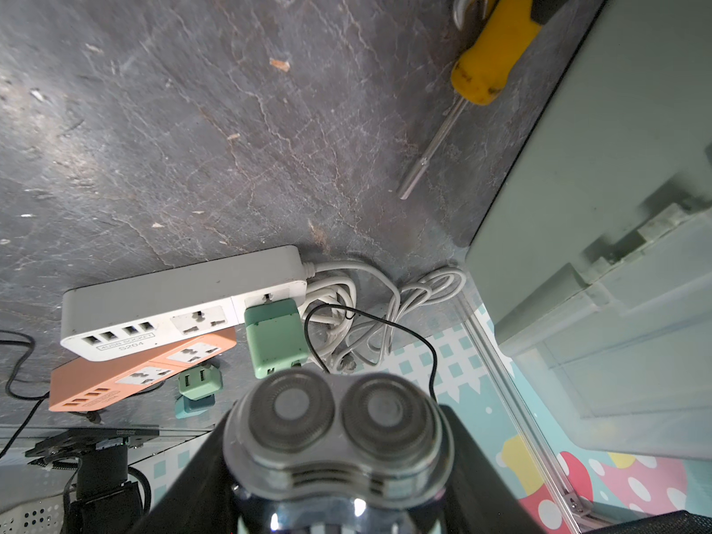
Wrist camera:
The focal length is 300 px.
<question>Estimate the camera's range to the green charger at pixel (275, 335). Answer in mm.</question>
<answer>219</answer>
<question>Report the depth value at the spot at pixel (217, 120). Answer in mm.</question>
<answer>133</answer>
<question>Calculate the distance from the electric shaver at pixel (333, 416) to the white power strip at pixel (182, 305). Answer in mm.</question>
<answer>171</answer>
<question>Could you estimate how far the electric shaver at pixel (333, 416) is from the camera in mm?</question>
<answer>65</answer>
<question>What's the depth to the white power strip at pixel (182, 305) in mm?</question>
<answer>194</answer>
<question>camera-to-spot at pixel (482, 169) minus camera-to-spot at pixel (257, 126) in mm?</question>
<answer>108</answer>
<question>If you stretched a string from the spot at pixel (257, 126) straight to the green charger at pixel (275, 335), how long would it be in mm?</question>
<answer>137</answer>
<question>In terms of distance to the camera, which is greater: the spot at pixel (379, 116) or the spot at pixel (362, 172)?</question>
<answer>spot at pixel (362, 172)</answer>
